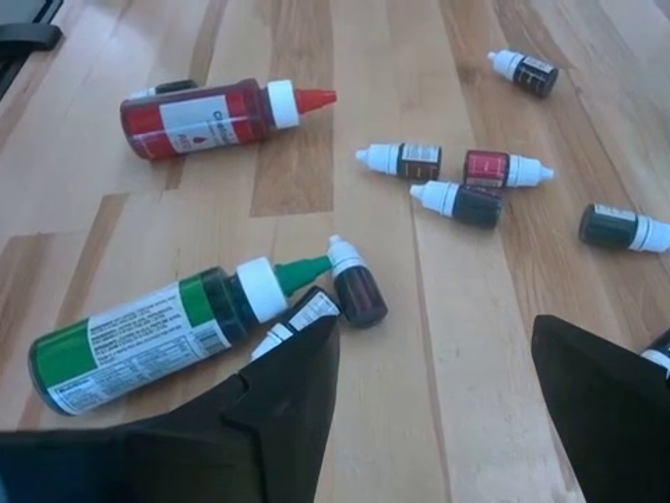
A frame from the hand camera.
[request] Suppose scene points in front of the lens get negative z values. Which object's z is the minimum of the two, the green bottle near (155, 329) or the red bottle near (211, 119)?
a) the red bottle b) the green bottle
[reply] a)
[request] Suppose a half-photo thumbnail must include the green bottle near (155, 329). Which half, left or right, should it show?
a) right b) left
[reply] b)
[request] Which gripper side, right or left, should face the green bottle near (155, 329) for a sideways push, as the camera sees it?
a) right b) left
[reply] b)
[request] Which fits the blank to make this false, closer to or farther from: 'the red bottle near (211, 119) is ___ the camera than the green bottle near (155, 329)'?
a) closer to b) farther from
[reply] a)
